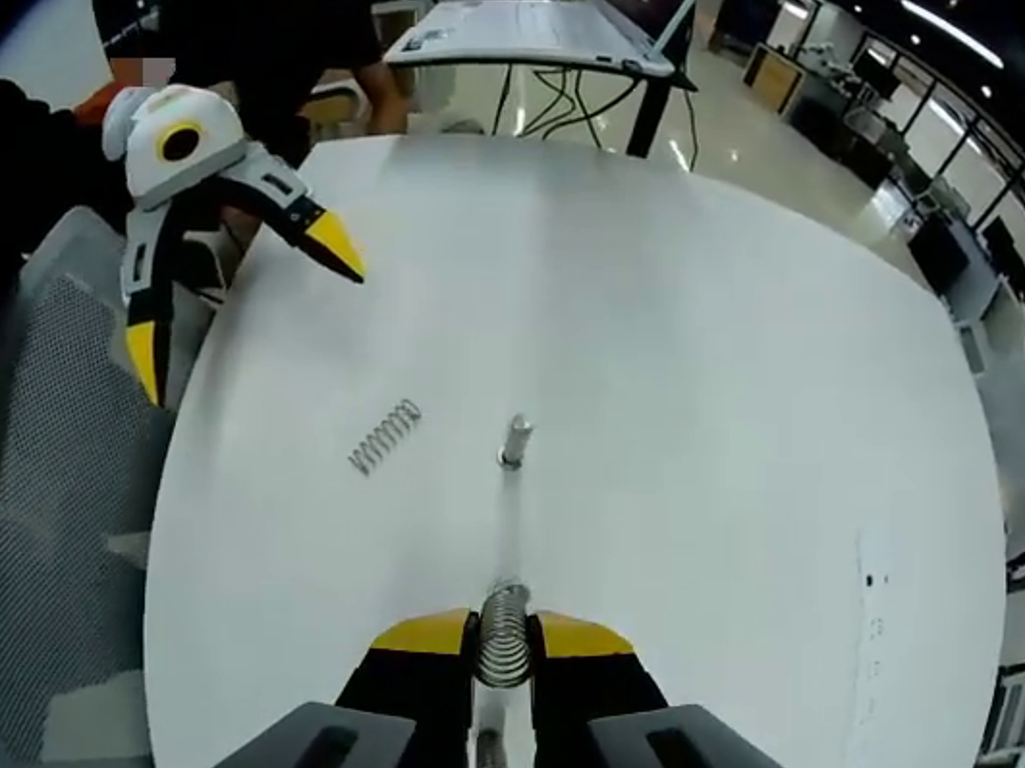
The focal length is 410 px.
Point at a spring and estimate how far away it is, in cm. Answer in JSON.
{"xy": [394, 427], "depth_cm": 25.0}
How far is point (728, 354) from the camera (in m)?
0.291
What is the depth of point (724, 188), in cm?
38.9
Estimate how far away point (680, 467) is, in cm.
25.4
